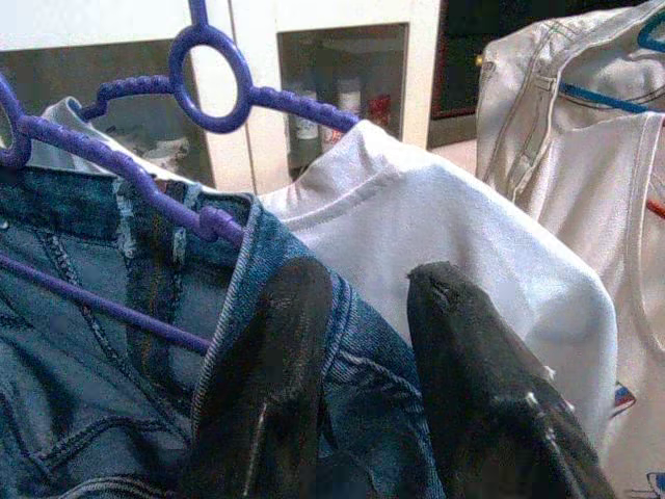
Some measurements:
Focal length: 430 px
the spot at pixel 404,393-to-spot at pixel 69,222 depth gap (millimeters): 48
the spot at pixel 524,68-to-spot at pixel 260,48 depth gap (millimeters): 187
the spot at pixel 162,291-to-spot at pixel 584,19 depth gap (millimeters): 230
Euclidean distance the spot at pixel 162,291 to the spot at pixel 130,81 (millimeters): 97
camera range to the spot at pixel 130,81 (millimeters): 177
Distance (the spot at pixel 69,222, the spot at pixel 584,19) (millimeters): 429
